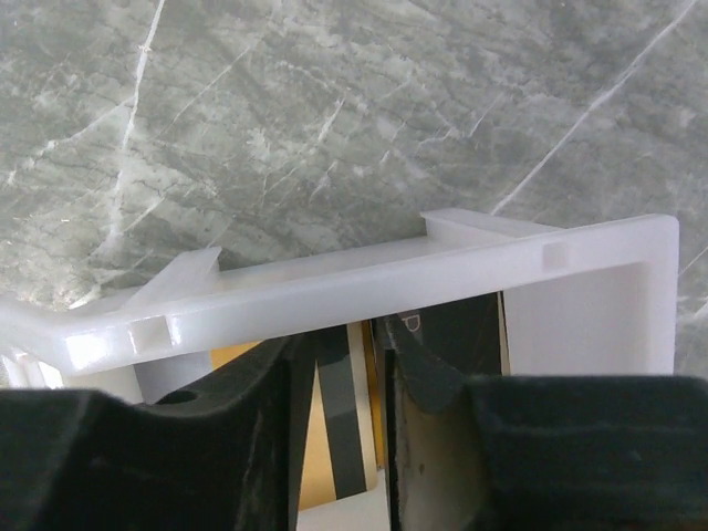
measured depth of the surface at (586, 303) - 13.3 centimetres
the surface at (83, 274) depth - 15.3 centimetres
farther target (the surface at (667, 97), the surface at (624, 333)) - The surface at (667, 97)
